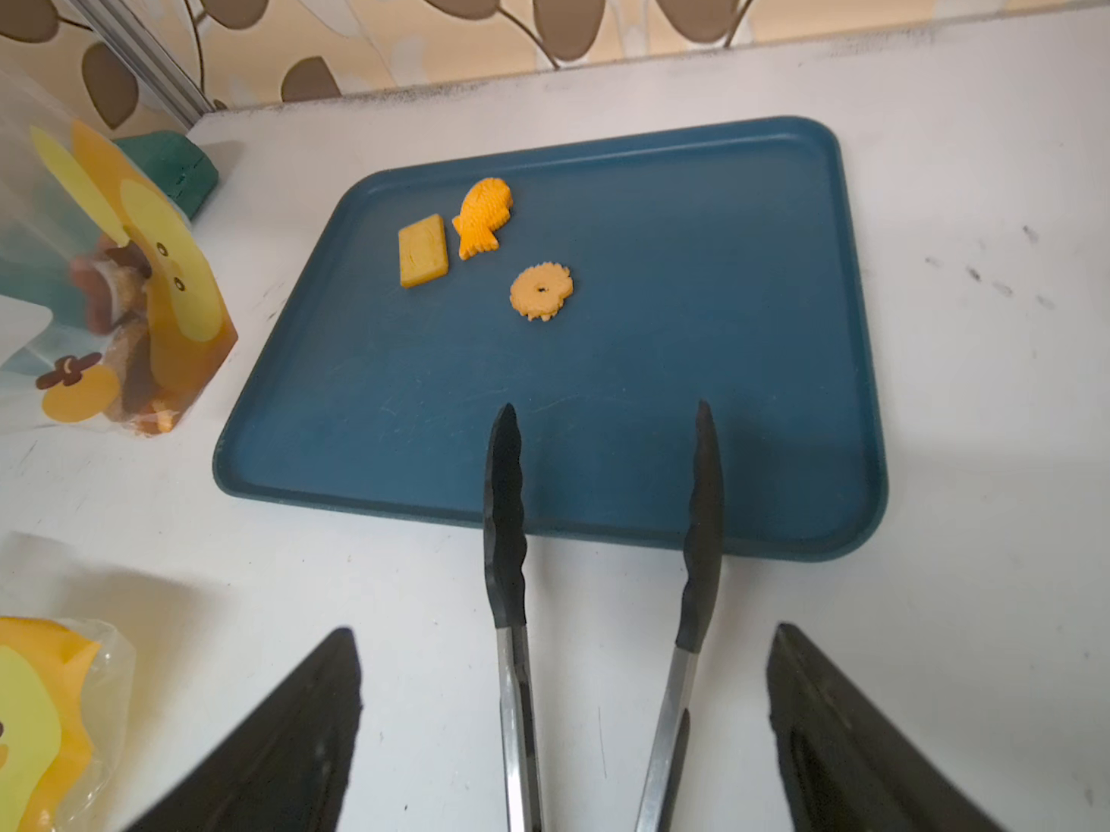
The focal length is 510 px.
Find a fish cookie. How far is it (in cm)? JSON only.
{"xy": [545, 284], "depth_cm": 33.0}
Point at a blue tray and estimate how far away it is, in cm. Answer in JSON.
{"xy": [697, 227], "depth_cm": 32.7}
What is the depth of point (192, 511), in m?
0.33
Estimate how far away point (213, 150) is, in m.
0.60
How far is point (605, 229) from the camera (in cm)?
34.8
